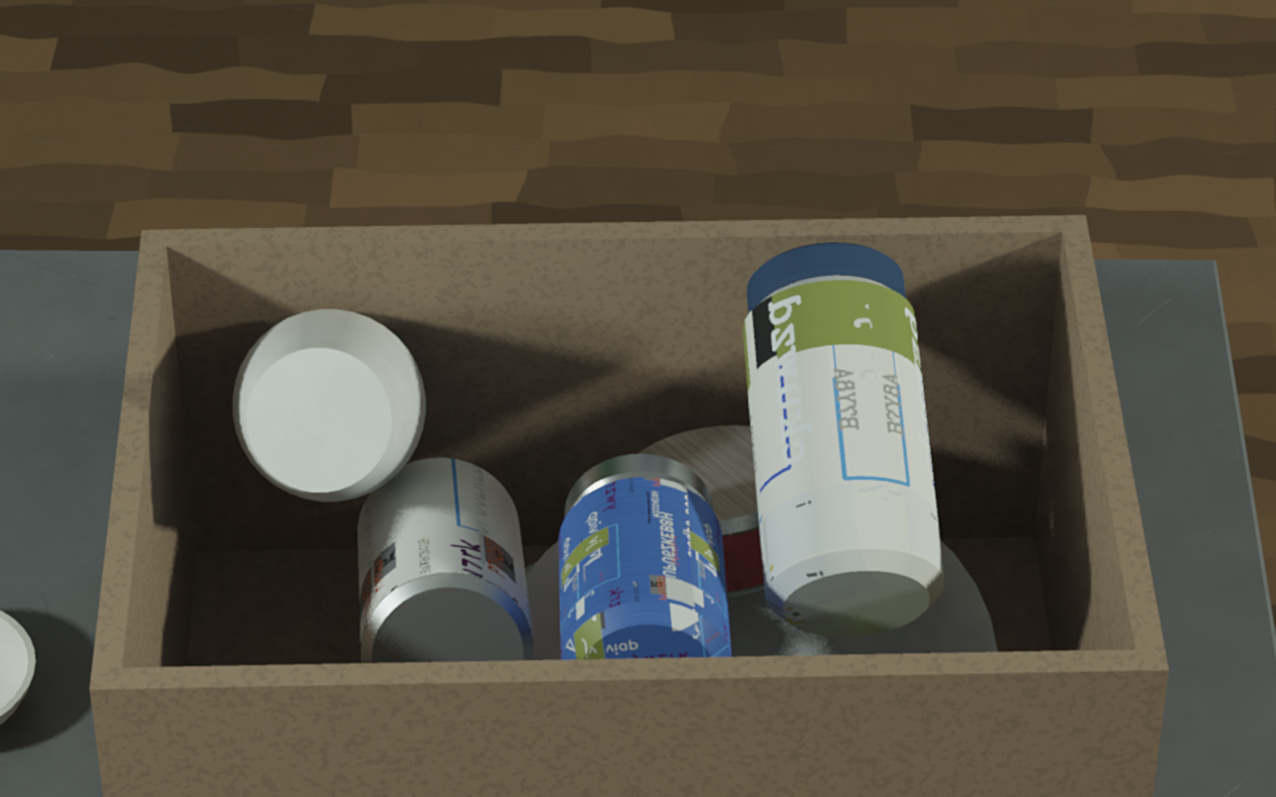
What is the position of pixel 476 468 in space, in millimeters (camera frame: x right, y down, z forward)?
(-66, 29, 1578)

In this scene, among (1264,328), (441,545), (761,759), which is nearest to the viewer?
(761,759)

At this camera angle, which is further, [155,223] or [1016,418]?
[155,223]

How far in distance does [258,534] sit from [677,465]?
0.802 ft

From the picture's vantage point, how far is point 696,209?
3317mm

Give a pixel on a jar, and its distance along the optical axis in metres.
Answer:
(642, 564), 1.434 metres

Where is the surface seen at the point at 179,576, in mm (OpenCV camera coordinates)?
(-187, 73, 1588)

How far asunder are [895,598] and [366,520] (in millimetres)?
232

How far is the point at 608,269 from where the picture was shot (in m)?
1.569

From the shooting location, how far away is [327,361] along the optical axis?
4.803ft

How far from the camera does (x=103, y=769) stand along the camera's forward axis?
1.393 metres

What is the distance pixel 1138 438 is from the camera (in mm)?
1727

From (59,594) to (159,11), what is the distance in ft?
6.380

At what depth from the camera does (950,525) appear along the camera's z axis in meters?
1.666

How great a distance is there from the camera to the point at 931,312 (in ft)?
5.210

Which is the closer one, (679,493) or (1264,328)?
(679,493)

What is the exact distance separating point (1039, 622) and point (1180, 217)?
5.644 feet

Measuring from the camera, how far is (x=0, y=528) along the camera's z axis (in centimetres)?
168.3
